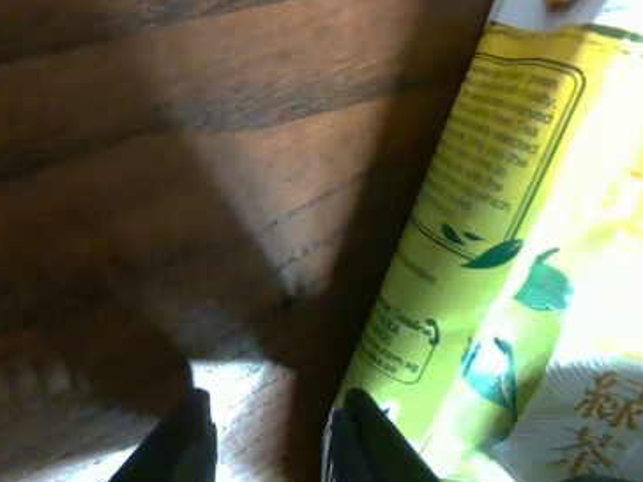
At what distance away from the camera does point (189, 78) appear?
0.245ft

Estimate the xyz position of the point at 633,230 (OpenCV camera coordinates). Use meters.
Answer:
(0.046, -0.002, 0.090)

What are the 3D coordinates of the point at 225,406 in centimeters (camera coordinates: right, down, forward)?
(-1.7, 2.9, 10.0)

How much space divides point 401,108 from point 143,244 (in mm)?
48

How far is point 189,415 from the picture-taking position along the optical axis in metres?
0.08

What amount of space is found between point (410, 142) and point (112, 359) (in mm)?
61

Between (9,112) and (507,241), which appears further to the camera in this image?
(507,241)

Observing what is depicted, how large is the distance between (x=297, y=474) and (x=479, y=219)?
0.214 feet

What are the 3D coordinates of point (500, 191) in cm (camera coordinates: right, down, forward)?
(2.6, -0.7, 8.5)

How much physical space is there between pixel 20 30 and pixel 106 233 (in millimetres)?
28

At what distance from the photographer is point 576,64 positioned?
0.256 ft

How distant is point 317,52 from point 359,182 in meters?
0.02

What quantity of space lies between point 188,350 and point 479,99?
0.199 feet

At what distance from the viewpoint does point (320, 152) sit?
0.09 m

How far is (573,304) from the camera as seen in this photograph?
0.309ft

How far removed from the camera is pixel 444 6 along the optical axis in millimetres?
94

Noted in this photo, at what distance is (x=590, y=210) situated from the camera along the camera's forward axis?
86mm

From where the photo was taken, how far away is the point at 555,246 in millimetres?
87

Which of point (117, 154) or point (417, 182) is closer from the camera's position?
point (117, 154)

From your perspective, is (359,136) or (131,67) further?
(359,136)

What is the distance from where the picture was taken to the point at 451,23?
0.10 meters
